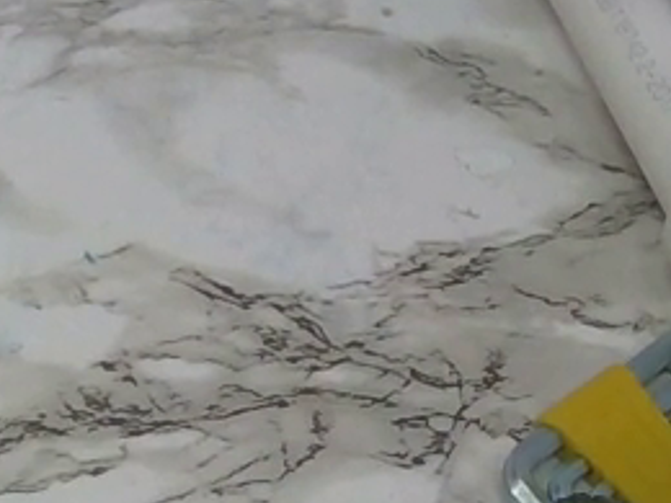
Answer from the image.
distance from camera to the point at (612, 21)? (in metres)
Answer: About 0.268 m.
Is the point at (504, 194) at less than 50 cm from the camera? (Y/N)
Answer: Y.
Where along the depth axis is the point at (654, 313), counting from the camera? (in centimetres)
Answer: Roughly 23.8 cm from the viewpoint.
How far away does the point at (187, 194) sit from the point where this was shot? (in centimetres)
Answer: Roughly 25.6 cm.
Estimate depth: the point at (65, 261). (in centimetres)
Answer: Roughly 24.0 cm from the viewpoint.
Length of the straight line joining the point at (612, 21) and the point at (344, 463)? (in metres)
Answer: Around 0.136 m.
